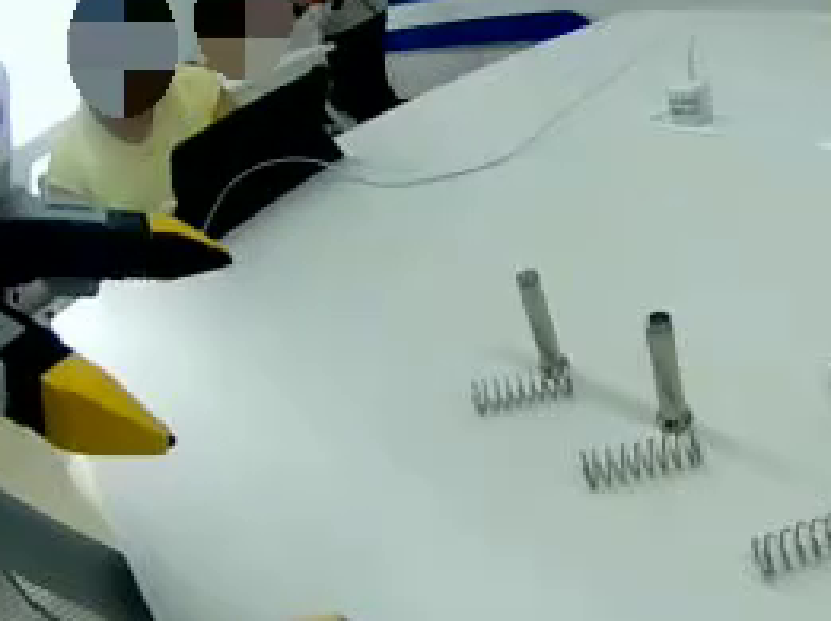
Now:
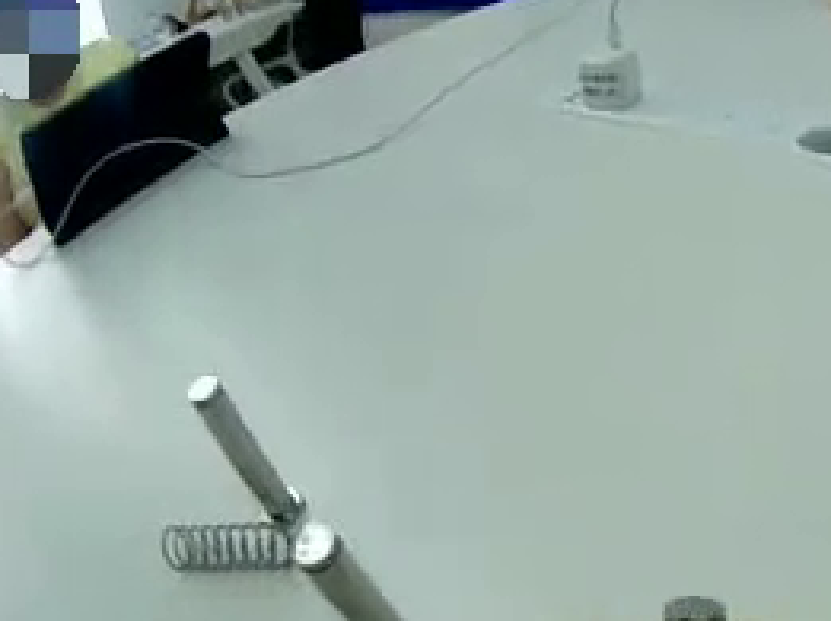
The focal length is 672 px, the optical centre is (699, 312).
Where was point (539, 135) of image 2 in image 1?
[642, 145]
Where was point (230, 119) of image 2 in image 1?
[342, 140]
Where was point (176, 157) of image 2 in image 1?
[304, 172]
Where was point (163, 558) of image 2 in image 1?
[458, 411]
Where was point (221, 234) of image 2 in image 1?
[392, 224]
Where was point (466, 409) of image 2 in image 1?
[664, 302]
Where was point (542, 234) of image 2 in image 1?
[675, 207]
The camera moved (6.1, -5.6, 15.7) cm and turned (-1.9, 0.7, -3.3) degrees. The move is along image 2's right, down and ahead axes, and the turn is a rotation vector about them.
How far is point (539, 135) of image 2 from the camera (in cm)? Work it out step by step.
Match in image 1: (642, 145)
Lens distortion: too large to triangulate
Estimated depth ≈ 44.4 cm
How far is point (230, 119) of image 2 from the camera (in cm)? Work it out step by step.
Match in image 1: (342, 140)
Lens distortion: too large to triangulate
Estimated depth ≈ 61.3 cm
